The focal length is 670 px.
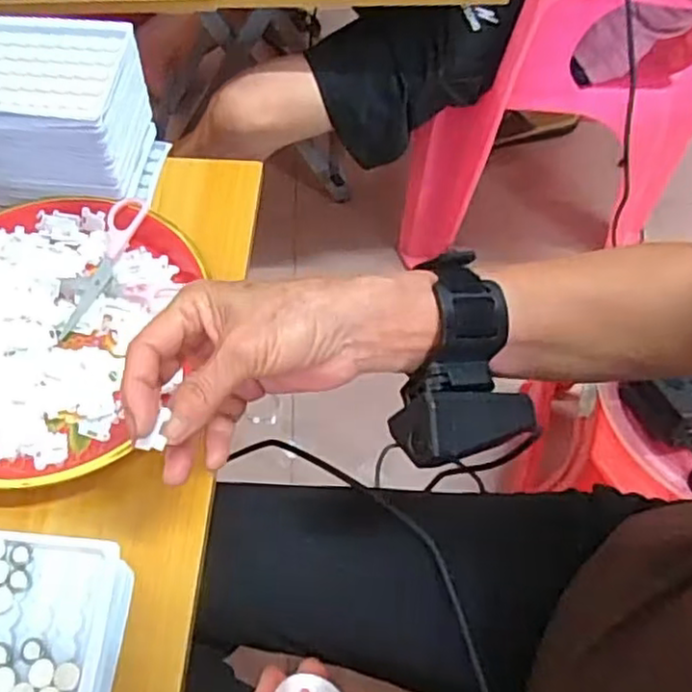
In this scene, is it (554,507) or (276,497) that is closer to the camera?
(276,497)

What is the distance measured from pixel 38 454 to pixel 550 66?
732 millimetres

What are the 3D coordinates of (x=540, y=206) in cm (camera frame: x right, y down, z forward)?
(32.7, -25.1, 124.5)

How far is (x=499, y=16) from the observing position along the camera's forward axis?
0.779m

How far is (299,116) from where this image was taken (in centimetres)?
77.6

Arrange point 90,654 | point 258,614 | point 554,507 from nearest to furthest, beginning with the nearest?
point 90,654
point 258,614
point 554,507

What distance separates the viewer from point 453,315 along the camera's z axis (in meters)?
0.338

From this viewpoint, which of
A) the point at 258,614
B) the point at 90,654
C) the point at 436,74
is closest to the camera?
the point at 90,654

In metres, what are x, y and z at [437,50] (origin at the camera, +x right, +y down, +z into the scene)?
(0.099, -0.341, 0.778)

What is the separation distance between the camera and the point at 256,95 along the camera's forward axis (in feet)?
2.451

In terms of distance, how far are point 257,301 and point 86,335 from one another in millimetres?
188

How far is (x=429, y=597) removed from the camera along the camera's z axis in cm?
41.0

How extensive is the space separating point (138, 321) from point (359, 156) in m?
0.535

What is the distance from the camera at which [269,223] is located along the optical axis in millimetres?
1134

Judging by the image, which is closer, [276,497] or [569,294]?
[569,294]

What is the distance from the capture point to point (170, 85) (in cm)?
121.7

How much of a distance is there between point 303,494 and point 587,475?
344 millimetres

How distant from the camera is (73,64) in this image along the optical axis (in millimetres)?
430

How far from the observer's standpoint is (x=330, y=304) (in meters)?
0.311

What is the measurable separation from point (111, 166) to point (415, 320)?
25.0 centimetres

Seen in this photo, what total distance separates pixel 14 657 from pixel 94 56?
0.374 metres

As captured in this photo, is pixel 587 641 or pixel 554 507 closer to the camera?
pixel 587 641

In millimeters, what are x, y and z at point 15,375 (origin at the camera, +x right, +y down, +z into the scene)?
(-213, 19, 407)
